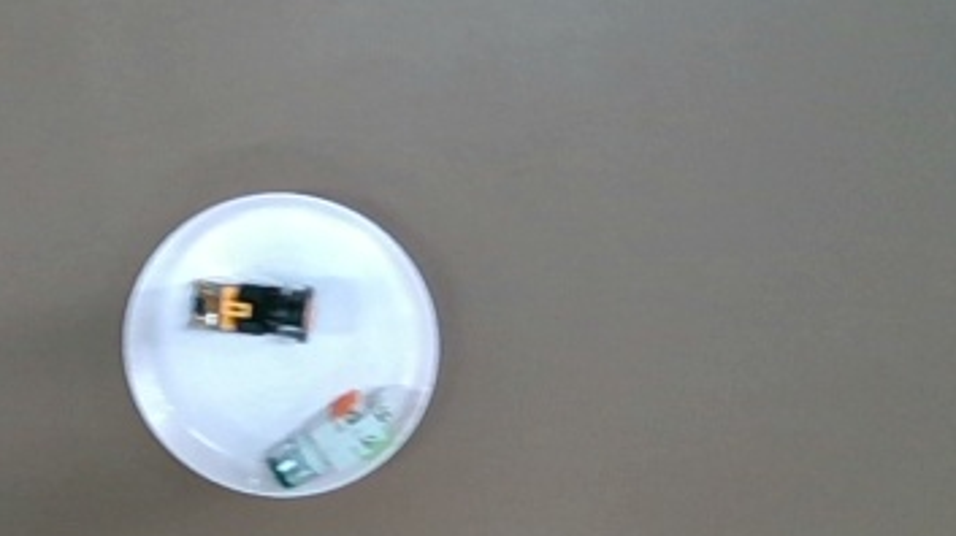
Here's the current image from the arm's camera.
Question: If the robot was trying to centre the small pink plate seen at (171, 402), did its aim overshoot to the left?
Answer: no

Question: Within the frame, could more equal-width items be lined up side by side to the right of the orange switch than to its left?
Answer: yes

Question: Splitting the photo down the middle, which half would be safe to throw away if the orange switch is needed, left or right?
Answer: right

